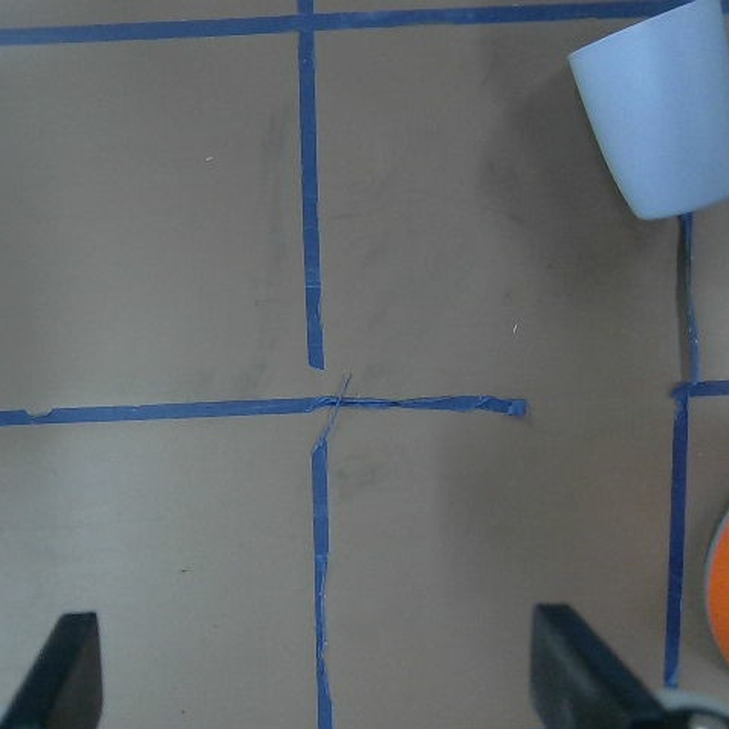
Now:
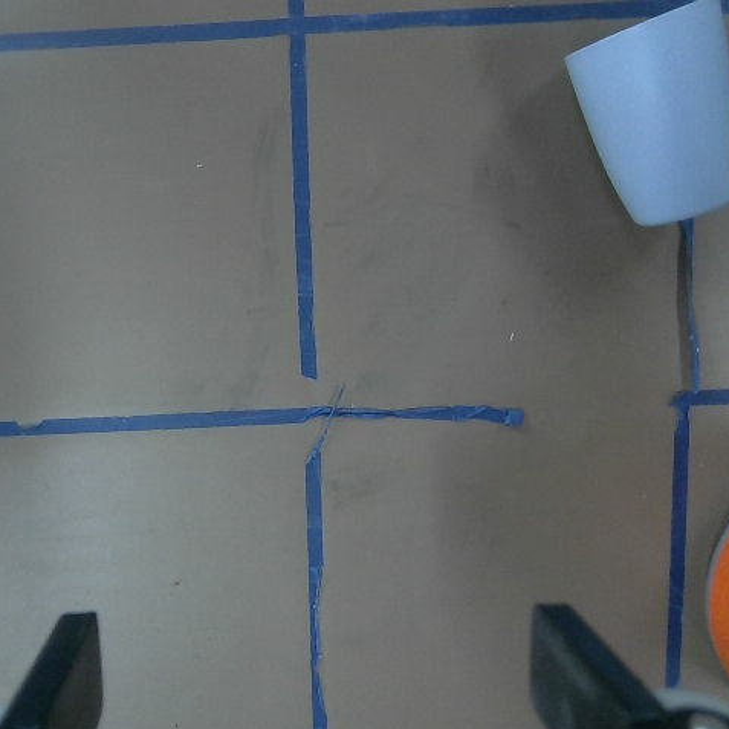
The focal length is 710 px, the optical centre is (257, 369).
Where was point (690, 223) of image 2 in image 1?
[689, 218]
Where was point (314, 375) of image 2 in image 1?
[321, 365]
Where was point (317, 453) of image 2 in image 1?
[323, 442]
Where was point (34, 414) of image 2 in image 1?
[44, 404]
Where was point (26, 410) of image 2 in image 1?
[36, 399]
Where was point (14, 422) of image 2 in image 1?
[24, 411]
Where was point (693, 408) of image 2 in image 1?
[691, 399]
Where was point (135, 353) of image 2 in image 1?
[144, 343]
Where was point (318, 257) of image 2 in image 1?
[325, 249]
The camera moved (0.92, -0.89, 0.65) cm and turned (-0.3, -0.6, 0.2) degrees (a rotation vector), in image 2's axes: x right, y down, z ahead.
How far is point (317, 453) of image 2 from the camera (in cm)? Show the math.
Same point in image 1: (323, 442)
Lens distortion: small
Without the rotation = (323, 442) rotated by (0.3, 0.6, -0.2) degrees = (331, 438)
Shift in y = 438 - 453 = -15 px
Pixels from centre = 438 - 369 = 69 px
Depth = (focal length × move down - pixels from centre × move ahead) / shift = (710 × (-0.89) - 69 × 0.65) / (-15) = (-631.9 - 44.85) / (-15) = -676.75 / (-15) = 45.1 cm
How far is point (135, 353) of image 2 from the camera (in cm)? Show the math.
Same point in image 1: (144, 343)
Lens distortion: small
Without the rotation = (144, 343) rotated by (0.3, 0.6, -0.2) degrees = (151, 340)
Shift in x = 151 - 135 = 16 px
Pixels from centre = 151 - 257 = -106 px
Depth = (focal length × move right - pixels from centre × move ahead) / shift = (710 × 0.92 - (-106) × 0.65) / 16 = (653.2 - (-68.9)) / 16 = 722.1 / 16 = 45.1 cm
